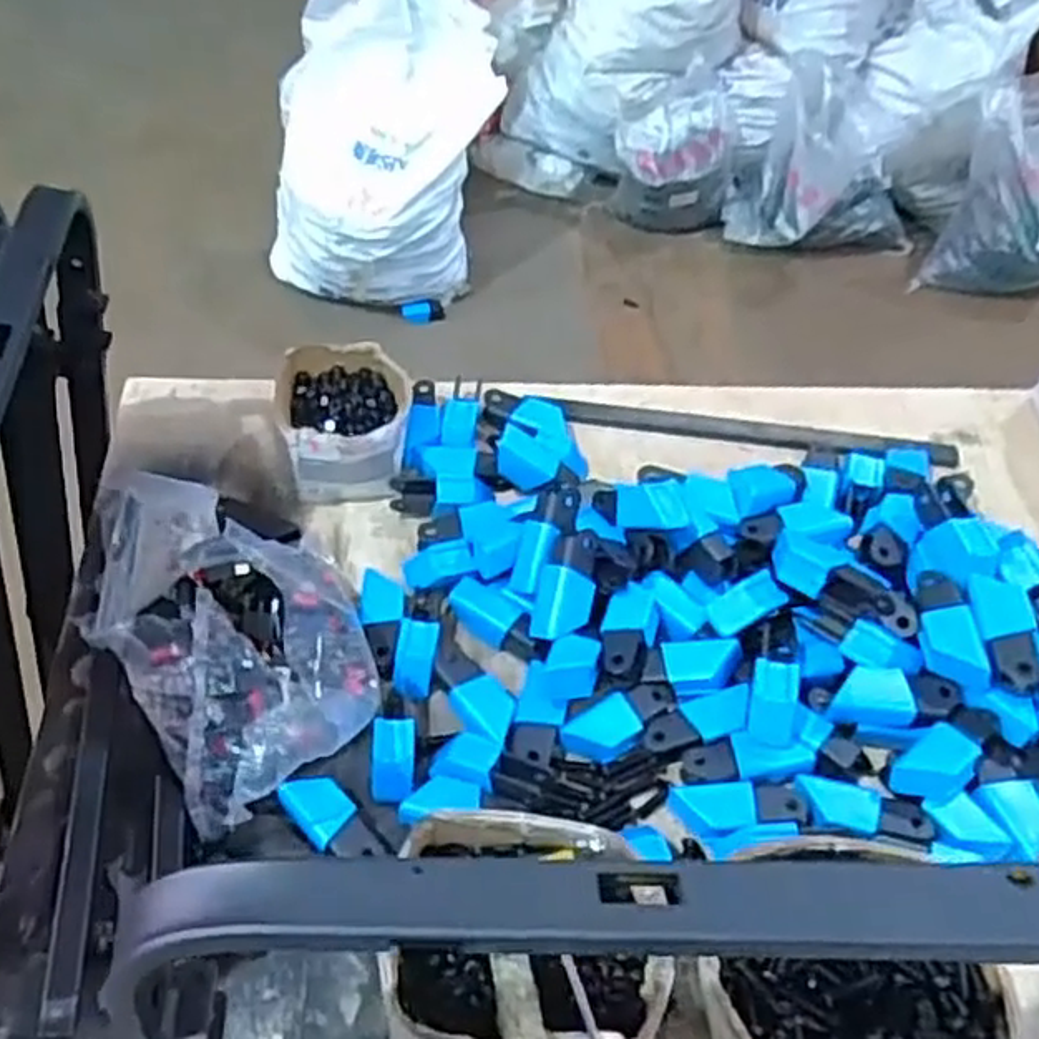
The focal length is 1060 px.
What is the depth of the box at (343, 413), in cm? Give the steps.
Edge pixels: (343, 345), (343, 501)
Real size: about 13.2 cm
Size in the image = 501 - 345 = 156 px
Depth = focal length * real size / size in the image = 1060 * 13.2 / 156 = 89.7 cm
